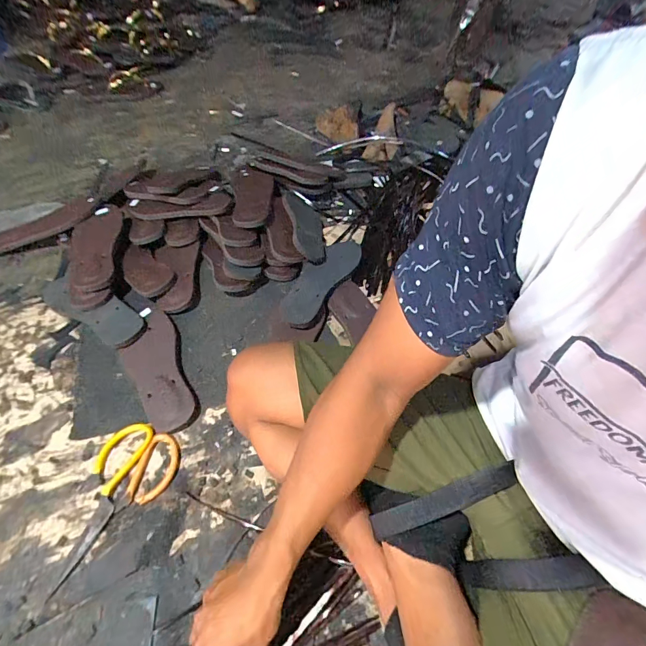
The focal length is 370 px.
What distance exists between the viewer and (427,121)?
40.81 inches

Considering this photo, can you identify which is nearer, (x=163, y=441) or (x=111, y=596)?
(x=111, y=596)

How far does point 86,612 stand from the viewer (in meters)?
0.443

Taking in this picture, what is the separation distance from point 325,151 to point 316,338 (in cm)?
59.9

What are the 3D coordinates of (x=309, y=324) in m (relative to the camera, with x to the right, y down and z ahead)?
(-0.024, 0.003, 0.667)

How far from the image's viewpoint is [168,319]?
672 mm

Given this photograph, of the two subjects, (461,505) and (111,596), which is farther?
(111,596)

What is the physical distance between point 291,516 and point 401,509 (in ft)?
0.424

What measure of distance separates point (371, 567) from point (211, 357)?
15.49 inches

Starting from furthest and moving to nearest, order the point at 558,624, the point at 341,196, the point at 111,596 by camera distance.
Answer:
the point at 341,196
the point at 111,596
the point at 558,624

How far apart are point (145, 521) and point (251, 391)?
0.232 m

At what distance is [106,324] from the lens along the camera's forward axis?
0.651 m

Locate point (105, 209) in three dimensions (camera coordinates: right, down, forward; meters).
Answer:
(-0.466, -0.243, 0.803)

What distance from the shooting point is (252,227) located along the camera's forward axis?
2.418 feet

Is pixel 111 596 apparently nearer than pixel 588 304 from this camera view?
No

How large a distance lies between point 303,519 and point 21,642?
1.227 ft

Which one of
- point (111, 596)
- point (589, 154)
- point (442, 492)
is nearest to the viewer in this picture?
point (589, 154)

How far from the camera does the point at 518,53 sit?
1.199 metres

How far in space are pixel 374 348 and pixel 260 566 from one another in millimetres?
246

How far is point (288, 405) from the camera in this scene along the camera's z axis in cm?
46.2

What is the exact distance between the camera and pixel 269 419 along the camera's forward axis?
1.519 feet

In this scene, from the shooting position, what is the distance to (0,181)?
39.96 inches

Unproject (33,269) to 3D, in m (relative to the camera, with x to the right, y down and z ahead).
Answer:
(-0.592, -0.109, 0.766)
